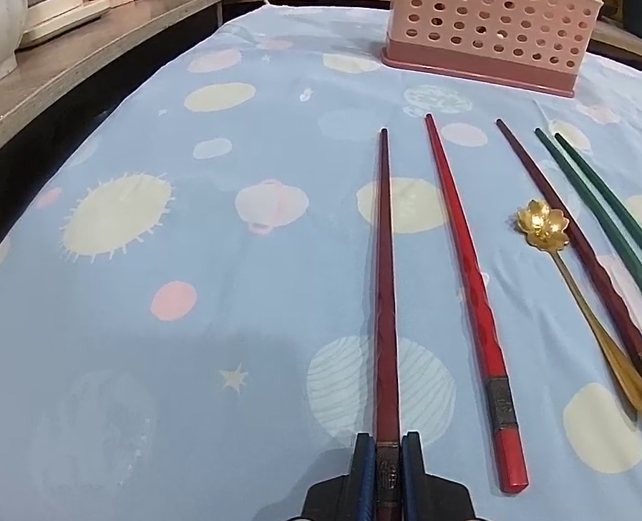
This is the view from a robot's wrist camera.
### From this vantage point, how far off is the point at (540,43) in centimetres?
About 32.7 centimetres

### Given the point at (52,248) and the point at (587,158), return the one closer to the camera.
The point at (52,248)

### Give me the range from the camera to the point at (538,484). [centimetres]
About 11.0 centimetres

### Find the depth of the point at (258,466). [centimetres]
About 12.0 centimetres

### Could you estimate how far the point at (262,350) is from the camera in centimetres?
About 15.1 centimetres

